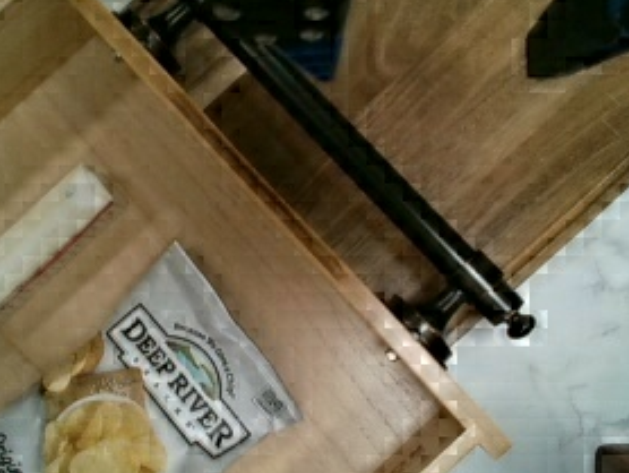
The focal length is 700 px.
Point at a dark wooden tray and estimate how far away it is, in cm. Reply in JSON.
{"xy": [539, 155], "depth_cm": 44.4}
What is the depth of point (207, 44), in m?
0.466
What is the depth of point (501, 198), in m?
0.443
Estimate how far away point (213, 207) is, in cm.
44.4
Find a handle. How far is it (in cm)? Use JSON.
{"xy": [372, 173], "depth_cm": 38.3}
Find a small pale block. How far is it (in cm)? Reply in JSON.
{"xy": [26, 250], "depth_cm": 41.6}
